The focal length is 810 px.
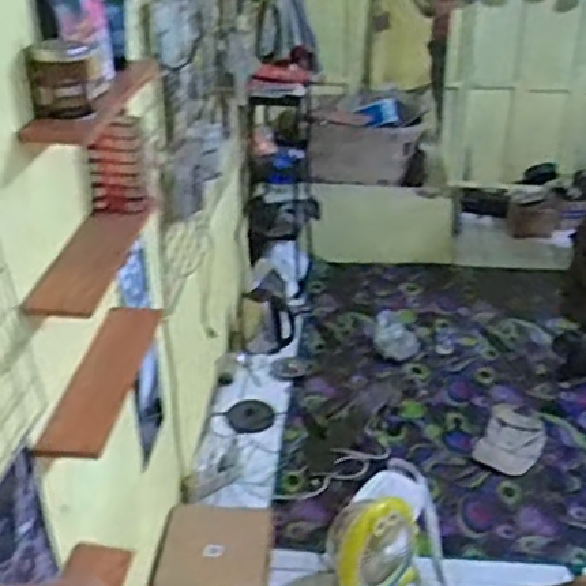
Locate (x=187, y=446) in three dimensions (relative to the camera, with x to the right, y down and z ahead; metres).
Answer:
(-0.280, 0.407, 2.133)

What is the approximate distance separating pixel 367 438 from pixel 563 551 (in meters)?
0.64

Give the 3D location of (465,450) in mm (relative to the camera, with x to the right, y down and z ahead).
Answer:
(525, 479, 2427)

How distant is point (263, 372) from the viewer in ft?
8.90

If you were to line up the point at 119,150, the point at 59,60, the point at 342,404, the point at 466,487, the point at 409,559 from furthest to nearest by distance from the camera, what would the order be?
1. the point at 342,404
2. the point at 466,487
3. the point at 409,559
4. the point at 119,150
5. the point at 59,60

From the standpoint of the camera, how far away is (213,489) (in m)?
2.19

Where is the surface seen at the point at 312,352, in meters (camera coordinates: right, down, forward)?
(0.072, 0.214, 2.895)

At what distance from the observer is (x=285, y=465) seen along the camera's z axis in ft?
7.64

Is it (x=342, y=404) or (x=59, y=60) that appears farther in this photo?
(x=342, y=404)

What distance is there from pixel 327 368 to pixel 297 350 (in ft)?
0.41

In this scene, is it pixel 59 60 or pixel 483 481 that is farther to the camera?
pixel 483 481

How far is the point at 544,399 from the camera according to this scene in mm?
2675

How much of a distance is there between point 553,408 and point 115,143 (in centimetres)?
184.3

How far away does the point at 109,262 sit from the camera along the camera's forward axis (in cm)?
137.7

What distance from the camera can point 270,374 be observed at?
272.5cm

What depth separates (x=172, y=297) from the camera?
6.350 ft

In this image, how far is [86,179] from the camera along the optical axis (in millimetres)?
1319

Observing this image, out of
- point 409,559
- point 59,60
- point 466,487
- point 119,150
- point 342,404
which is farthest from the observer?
point 342,404

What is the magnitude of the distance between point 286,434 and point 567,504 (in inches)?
32.65

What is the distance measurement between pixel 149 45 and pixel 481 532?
4.773 feet

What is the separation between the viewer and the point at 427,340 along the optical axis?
2912 millimetres

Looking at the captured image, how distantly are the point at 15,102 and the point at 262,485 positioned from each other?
4.683 feet
